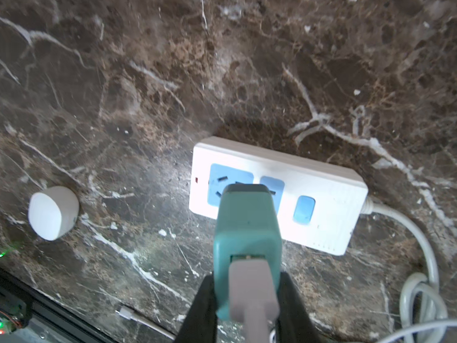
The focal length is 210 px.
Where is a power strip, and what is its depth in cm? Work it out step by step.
Position in the image: (318, 192)
Endpoints: (192, 167), (358, 216)
Size in the image = sqrt((358 - 192)**2 + (216 - 167)**2) = 173 px
Actual size ~ 12.6 cm
Depth = focal length * actual size / size in the image = 210 * 12.6 / 173 = 15.3 cm
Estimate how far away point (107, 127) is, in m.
0.203
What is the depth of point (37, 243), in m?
0.280
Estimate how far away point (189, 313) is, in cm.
6.8
